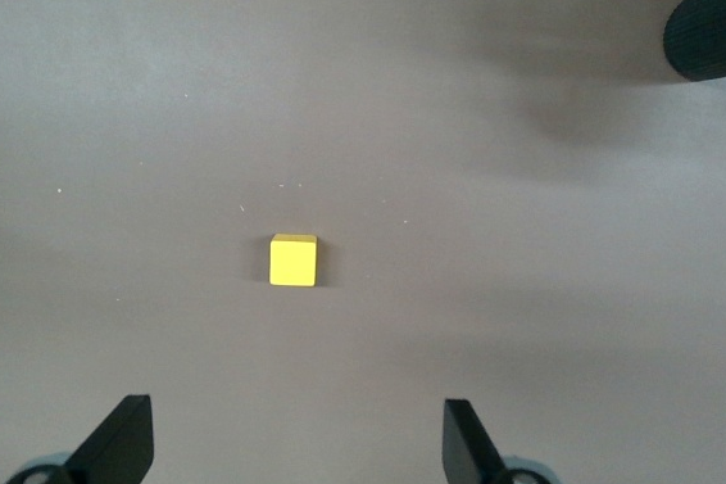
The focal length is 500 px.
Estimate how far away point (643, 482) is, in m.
0.63
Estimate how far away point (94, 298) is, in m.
0.61
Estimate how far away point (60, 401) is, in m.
0.63
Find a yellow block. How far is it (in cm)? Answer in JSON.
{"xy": [294, 253], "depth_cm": 54.5}
